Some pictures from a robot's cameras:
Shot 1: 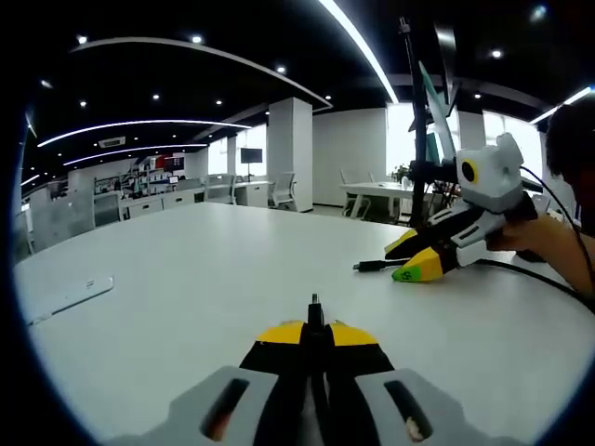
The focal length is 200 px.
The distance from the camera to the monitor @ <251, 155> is 3.97 meters.
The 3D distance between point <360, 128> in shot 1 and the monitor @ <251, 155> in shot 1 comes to 2.60 meters.
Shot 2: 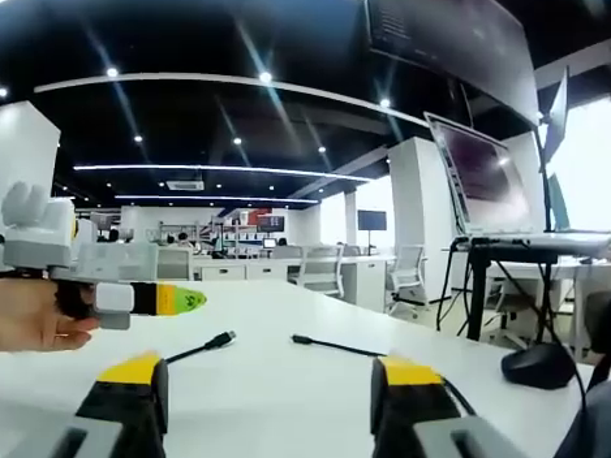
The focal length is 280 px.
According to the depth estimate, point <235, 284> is 1.04 meters from the camera.
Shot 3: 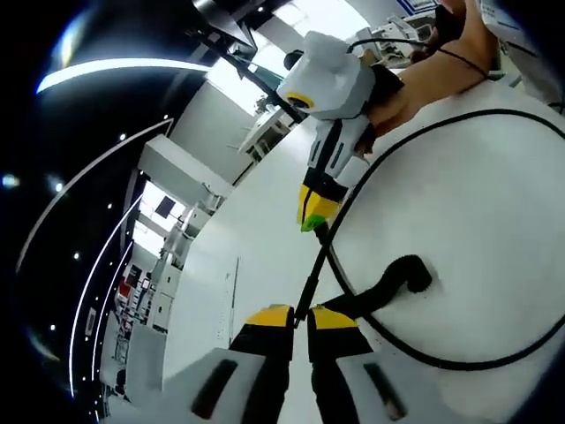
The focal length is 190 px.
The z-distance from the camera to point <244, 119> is 4.05 meters.
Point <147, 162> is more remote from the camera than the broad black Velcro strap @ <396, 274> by 2.90 meters.
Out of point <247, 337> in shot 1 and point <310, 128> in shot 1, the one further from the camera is point <310, 128> in shot 1.
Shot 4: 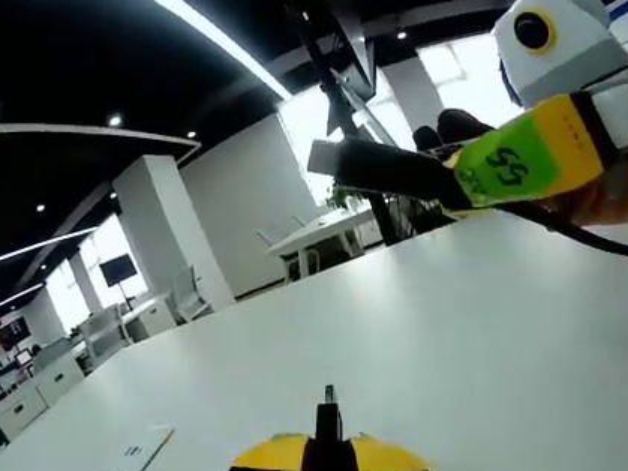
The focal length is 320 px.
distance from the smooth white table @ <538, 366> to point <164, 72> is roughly 3.62 meters
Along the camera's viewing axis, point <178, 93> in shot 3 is 2.92 meters out.
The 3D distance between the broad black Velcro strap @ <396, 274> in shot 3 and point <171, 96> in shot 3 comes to 4.74 meters.
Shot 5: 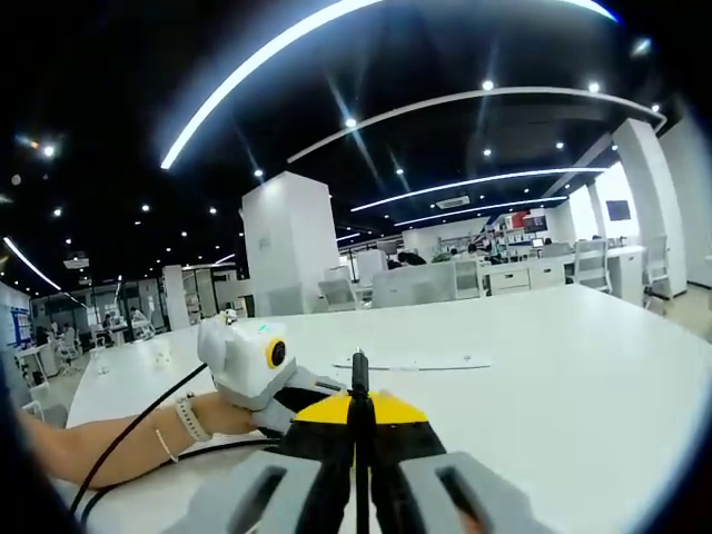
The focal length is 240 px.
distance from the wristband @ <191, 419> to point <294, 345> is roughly 0.50 meters
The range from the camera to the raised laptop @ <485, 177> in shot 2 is 0.45 meters.
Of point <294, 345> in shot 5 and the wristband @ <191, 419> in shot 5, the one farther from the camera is point <294, 345> in shot 5.
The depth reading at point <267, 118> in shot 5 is 2.10 meters.
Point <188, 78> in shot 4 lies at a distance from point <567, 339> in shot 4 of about 3.84 meters.
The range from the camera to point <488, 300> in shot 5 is 0.77 meters.
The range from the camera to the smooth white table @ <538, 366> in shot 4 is 0.13 meters.
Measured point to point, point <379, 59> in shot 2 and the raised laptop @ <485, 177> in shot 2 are 2.87 meters apart.
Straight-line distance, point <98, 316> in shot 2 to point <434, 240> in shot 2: 4.19 meters.
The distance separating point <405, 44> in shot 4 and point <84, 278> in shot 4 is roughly 7.41 meters.
